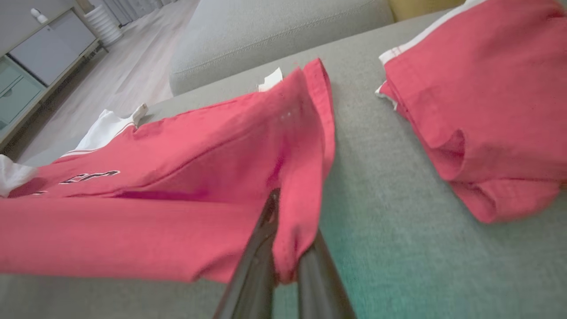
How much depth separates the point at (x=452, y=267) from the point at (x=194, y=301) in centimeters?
3.0

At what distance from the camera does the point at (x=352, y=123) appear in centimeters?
19.2

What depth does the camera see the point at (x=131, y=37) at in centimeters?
246.6

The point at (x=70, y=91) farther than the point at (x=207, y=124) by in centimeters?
175.1

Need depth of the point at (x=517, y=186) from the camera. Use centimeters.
11.4

